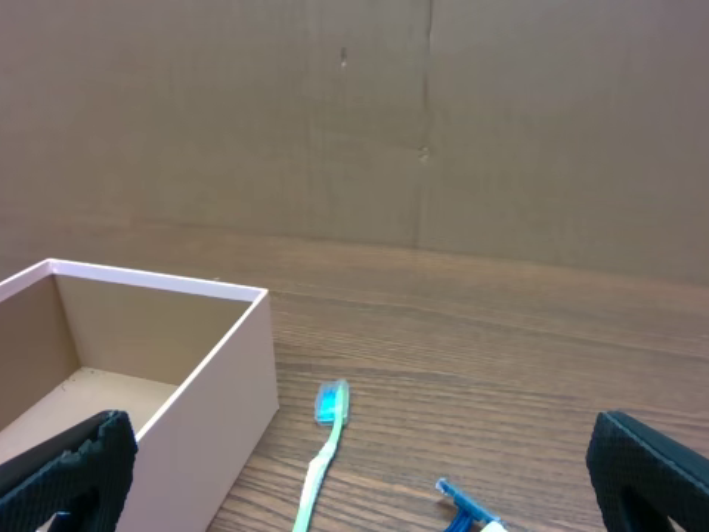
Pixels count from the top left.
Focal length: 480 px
Is the surface at x=380, y=299 nearer the camera than the surface at x=198, y=120, or is it the reverse?
A: the surface at x=380, y=299
B: the surface at x=198, y=120
A: the surface at x=380, y=299
Is the surface at x=569, y=257 nearer the camera than the surface at x=625, y=322, or is it the reverse?
A: the surface at x=569, y=257
B: the surface at x=625, y=322
B: the surface at x=625, y=322
Is the surface at x=395, y=201 nearer the camera than the surface at x=629, y=126, or is it the reverse?
A: the surface at x=395, y=201
B: the surface at x=629, y=126
B: the surface at x=629, y=126
Depth estimate for the surface at x=287, y=186, please.
A: 1018 mm
B: 429 mm
C: 661 mm
C: 661 mm
